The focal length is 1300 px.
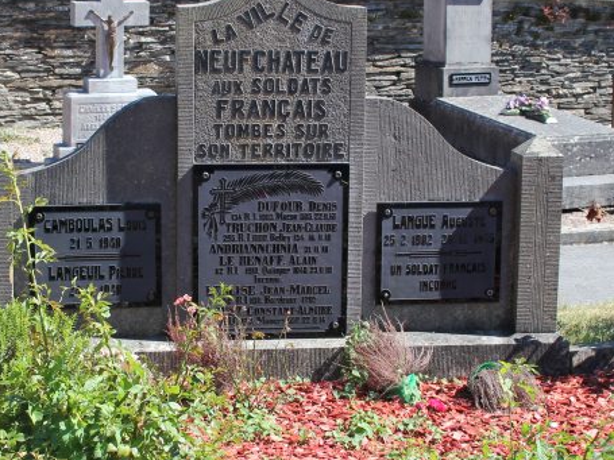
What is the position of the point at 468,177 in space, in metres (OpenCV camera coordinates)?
(0.79, -0.26, 6.40)

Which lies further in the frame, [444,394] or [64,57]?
[64,57]

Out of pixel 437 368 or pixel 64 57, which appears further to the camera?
pixel 64 57

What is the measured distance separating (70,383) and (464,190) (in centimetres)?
298

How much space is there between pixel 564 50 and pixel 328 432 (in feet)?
43.6

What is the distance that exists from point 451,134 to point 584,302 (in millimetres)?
1428

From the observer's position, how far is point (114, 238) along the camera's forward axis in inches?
241

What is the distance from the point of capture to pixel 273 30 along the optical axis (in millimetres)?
6070

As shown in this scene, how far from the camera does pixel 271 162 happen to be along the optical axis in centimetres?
618

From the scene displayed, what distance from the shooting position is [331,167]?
6233mm

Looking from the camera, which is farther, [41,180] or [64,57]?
[64,57]

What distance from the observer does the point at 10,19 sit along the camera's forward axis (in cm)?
1588

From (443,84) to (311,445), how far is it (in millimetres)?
8662

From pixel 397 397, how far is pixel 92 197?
169 cm

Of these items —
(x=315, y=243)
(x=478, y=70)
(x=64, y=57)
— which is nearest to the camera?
(x=315, y=243)

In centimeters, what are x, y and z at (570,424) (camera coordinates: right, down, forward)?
(110, 81, 550)

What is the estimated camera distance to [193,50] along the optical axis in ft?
19.7

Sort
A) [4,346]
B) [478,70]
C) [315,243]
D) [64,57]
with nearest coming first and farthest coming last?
[4,346] → [315,243] → [478,70] → [64,57]

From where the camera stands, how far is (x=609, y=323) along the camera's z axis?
7627mm

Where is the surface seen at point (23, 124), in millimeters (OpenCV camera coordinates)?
(-3519, -1307, 16070)

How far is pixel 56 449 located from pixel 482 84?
1046cm

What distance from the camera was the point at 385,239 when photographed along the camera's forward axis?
20.9ft

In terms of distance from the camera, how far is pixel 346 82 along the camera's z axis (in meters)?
6.18
